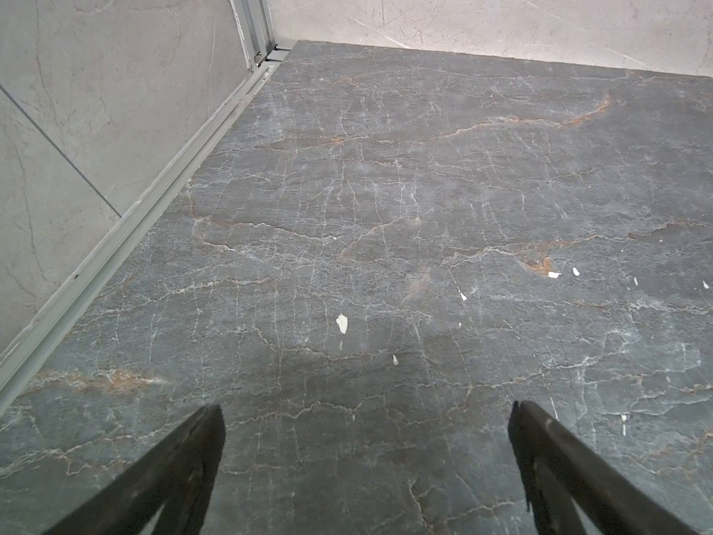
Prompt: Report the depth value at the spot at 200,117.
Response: Depth: 35.6 centimetres.

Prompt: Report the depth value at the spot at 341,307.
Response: Depth: 17.2 centimetres.

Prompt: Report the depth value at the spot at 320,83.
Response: Depth: 31.6 centimetres.

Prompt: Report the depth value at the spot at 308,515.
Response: Depth: 12.3 centimetres.

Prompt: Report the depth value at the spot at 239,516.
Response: Depth: 12.5 centimetres.

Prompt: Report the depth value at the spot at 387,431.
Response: Depth: 13.8 centimetres.

